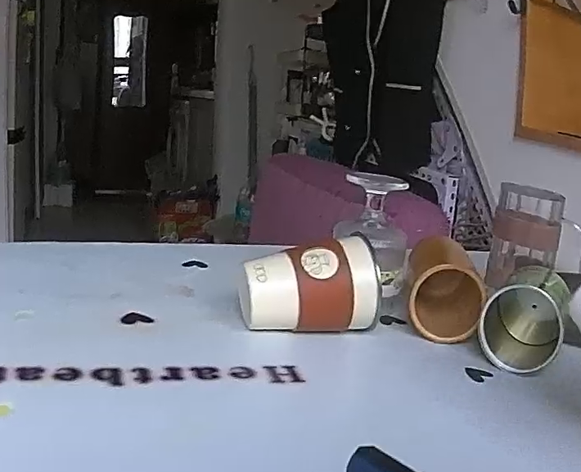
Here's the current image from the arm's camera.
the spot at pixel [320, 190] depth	1.28 m.
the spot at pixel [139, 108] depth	4.43 m.
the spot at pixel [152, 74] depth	4.43 m.
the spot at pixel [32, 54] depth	3.13 m.
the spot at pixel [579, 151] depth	0.77 m.
